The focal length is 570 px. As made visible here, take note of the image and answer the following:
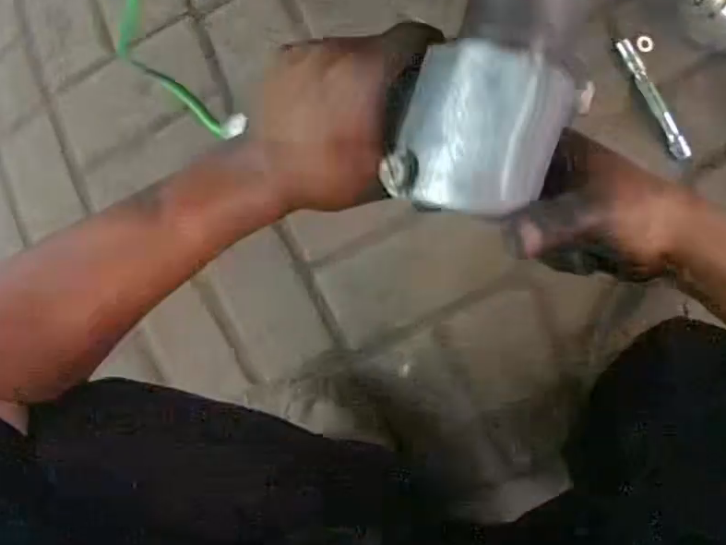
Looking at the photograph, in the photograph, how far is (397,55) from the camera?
0.922 feet

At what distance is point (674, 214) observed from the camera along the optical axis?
0.270 metres

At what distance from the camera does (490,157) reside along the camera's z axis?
24.9 centimetres

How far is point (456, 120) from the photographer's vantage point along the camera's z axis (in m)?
0.253

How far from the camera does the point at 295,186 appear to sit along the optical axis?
0.281m

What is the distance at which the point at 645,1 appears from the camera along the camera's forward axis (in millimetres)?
544

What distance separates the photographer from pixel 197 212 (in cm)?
27.2

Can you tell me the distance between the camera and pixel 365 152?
0.285 m

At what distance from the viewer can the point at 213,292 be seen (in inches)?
24.59
